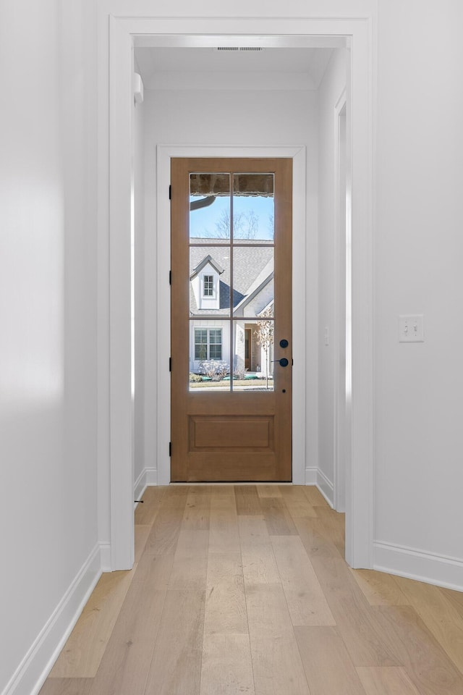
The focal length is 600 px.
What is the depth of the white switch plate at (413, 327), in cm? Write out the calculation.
Opposite edges: (411, 314), (411, 343)
True span ~ 12.0 cm
Span in pixels = 343 - 314 = 29 px
Depth = focal length * true span / span in pixels = 600 * 12.0 / 29 = 248.3 cm
